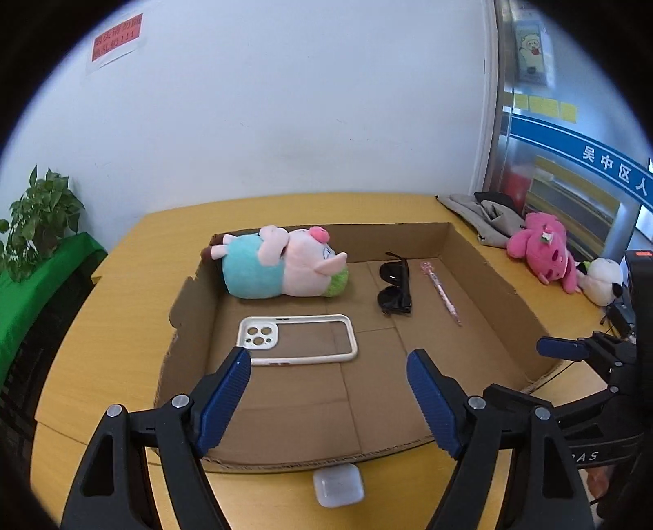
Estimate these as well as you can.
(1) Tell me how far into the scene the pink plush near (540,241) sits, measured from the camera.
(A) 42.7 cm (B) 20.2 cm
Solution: (A)
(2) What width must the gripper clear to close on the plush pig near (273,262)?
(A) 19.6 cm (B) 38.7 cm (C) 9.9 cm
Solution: (C)
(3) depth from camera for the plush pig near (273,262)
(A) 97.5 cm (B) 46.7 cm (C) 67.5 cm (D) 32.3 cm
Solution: (D)
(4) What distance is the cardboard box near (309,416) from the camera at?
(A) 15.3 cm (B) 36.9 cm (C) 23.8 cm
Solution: (C)
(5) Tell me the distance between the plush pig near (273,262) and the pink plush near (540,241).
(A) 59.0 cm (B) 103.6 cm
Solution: (A)
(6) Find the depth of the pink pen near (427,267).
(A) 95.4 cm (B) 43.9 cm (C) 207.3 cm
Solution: (B)
